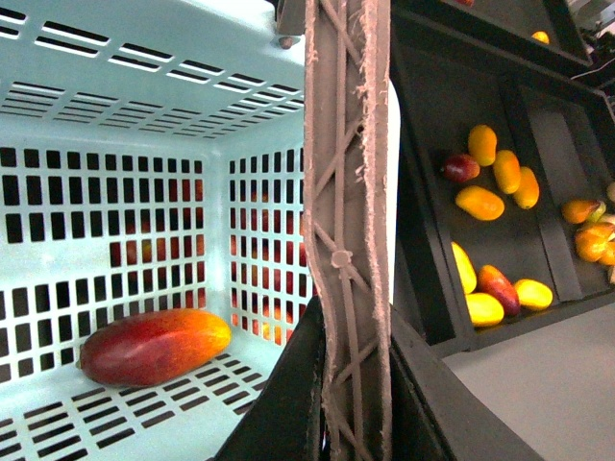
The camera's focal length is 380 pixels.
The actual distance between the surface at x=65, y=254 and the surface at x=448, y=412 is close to 320 mm.
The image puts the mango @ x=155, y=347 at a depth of 302 mm.
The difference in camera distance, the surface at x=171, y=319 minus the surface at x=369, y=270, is 248 mm.
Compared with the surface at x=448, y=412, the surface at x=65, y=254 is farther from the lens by 238 mm.
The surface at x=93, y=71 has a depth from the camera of 198 mm.
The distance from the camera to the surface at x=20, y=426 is 259 mm.
